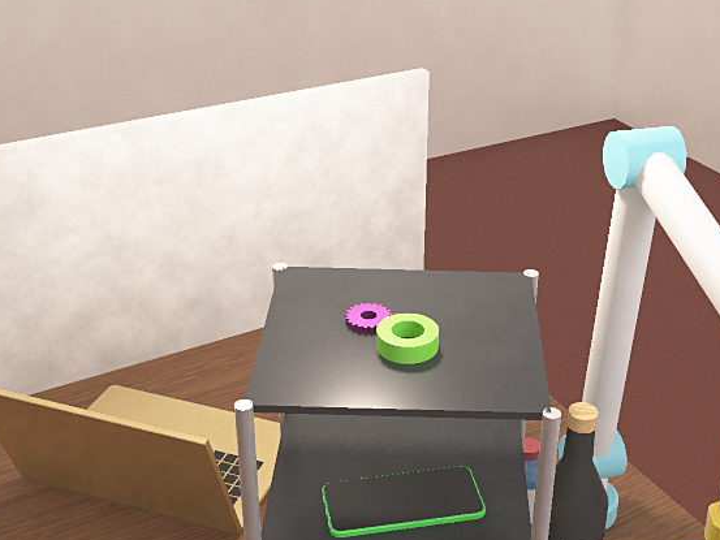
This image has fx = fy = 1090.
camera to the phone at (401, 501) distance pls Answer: 1.13 meters.
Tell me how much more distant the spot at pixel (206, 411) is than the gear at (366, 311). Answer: 0.49 meters.
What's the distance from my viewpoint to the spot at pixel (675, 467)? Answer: 2.78 meters.
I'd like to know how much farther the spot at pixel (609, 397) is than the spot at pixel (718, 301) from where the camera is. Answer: 0.29 meters.
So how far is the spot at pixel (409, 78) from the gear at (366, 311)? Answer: 0.73 meters.
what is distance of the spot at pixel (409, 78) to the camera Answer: 1.73 meters.
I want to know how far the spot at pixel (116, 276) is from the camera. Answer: 1.63 meters.
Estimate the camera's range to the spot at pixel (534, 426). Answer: 1.57 meters.
